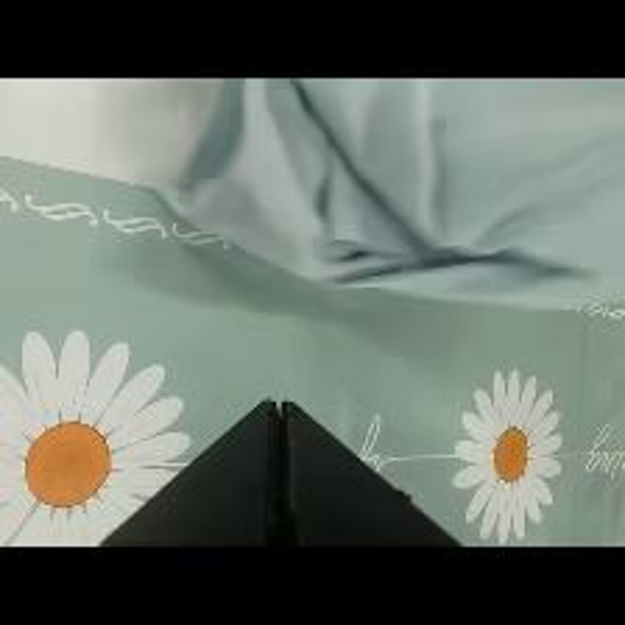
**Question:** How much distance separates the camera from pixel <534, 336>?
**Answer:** Its depth is about 488 millimetres.

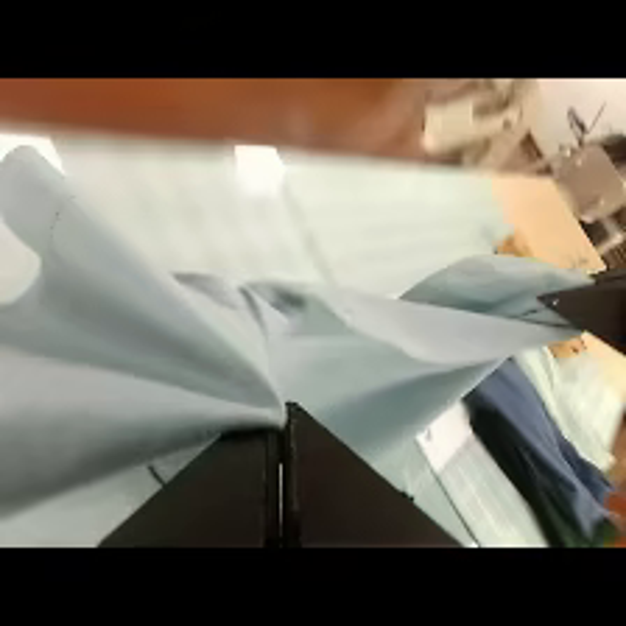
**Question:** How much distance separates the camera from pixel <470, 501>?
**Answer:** Its depth is about 1010 millimetres.

